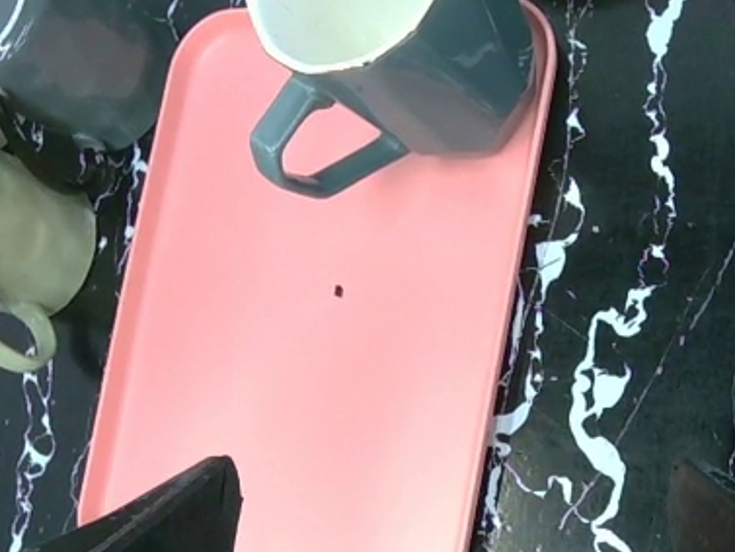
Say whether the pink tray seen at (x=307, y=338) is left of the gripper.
Yes.
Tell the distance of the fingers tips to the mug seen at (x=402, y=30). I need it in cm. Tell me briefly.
15.5 centimeters from the fingertips.
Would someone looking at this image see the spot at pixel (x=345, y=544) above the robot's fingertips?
No.
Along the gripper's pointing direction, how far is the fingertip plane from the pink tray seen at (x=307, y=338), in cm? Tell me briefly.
Looks like 17.2 centimeters.
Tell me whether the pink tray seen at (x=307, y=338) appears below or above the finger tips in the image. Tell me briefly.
In the image, the pink tray seen at (x=307, y=338) is above the finger tips.
